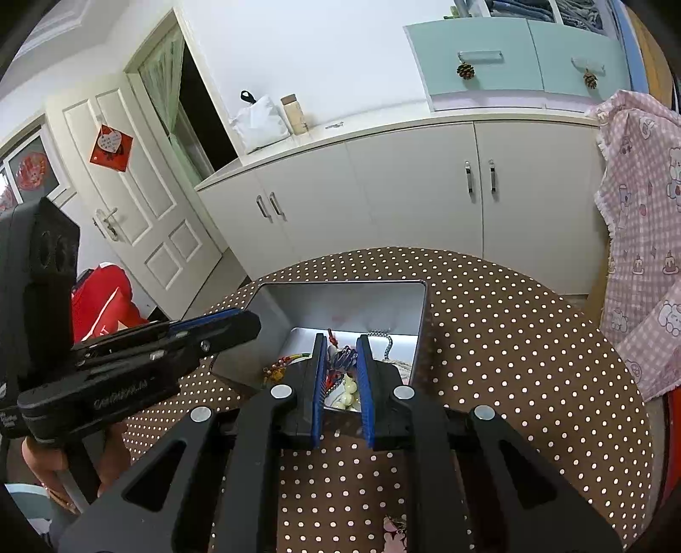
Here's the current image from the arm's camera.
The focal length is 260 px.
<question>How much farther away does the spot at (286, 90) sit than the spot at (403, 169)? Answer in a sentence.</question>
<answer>How much farther the spot at (286, 90) is than the spot at (403, 169) from the camera: 32.0 cm.</answer>
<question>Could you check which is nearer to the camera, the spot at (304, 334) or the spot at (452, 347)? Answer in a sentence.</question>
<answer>Of the spot at (304, 334) and the spot at (452, 347), the one in front from the camera's view is the spot at (452, 347).</answer>
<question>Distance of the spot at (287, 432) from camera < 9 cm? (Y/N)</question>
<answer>Y</answer>
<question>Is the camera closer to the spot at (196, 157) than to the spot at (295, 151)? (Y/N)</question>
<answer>N</answer>
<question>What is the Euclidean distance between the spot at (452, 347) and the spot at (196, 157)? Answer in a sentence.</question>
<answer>Taking depth into account, the spot at (452, 347) and the spot at (196, 157) are 251.5 cm apart.</answer>
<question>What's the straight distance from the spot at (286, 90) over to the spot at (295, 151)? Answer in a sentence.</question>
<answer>From the spot at (286, 90) to the spot at (295, 151) it is 55.6 cm.</answer>
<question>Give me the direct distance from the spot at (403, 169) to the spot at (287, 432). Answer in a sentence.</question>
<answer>A straight line from the spot at (403, 169) to the spot at (287, 432) would be 75.9 cm long.</answer>
